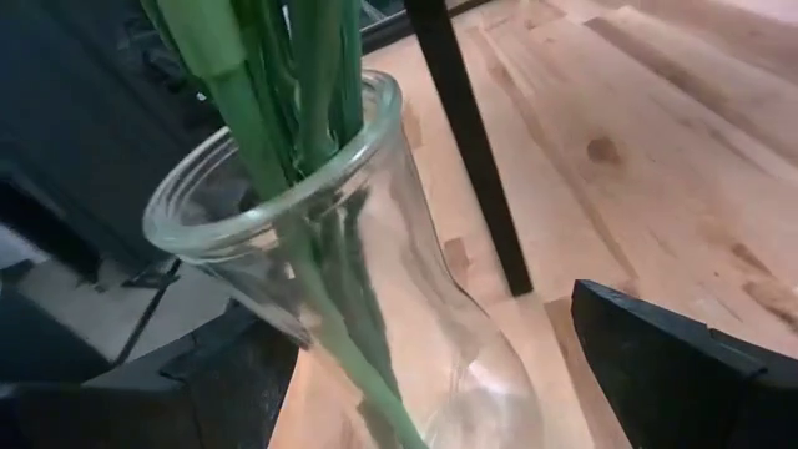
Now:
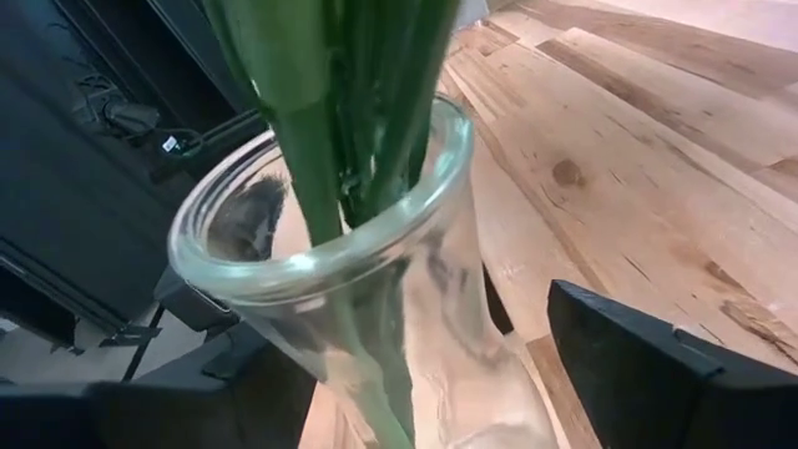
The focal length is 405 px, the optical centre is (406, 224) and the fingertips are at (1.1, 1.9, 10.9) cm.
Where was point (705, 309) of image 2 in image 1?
[726, 288]
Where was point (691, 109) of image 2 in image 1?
[740, 95]
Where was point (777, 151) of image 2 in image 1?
out of view
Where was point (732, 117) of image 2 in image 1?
[782, 107]
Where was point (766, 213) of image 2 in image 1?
out of view
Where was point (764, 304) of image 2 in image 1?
[788, 288]
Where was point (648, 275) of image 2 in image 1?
[674, 252]
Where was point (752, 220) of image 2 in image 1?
[788, 207]
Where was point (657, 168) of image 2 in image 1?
[696, 151]
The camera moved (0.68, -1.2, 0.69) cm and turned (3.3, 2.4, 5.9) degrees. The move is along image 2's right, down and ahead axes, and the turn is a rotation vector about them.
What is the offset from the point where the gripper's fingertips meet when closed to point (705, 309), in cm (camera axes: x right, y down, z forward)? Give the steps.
Match in image 1: (726, 288)
Lens distortion: small
Without the rotation = (726, 288) rotated by (-3.3, -2.4, -5.9) degrees = (708, 278)
Disparity in y = 278 − 309 = -31 px
Pixels from centre = 278 − 224 = 54 px
Depth = (focal length × move down − pixels from centre × move ahead) / disparity = (405 × (-1.2) − 54 × 0.69) / (-31) = (-486 − 37.26) / (-31) = -523.26 / (-31) = 16.9 cm
Right of the camera = (x − centre x) × depth / focal length = (705 − 406) × 16.9 / 405 = 12.5 cm
Down from the camera = (y − centre y) × depth / focal length = (309 − 224) × 16.9 / 405 = 3.5 cm
Offset = (right, down, depth) − fingertips = (12.5, 3.5, 16.9) − (1.1, 1.9, 10.9) = (11.4, 1.6, 6.0) cm
Between the fingers? no
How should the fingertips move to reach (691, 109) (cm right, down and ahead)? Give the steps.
Match in image 1: (740, 95)
Lens distortion: small
Without the rotation = (740, 95) rotated by (-3.3, -2.4, -5.9) degrees = (694, 93)
Disparity in y = 93 − 109 = -16 px
Pixels from centre = 93 − 224 = -131 px
Depth = (focal length × move down − pixels from centre × move ahead) / disparity = (405 × (-1.2) − (-131) × 0.69) / (-16) = (-486 − (-90.39)) / (-16) = -395.61 / (-16) = 24.7 cm
Right of the camera ≈ 17.6 cm
Down from the camera ≈ -7.1 cm
Offset = (right, down, depth) − fingertips = (17.6, -7.1, 24.7) − (1.1, 1.9, 10.9) = (16.5, -9.0, 13.8) cm
Between the fingers? no
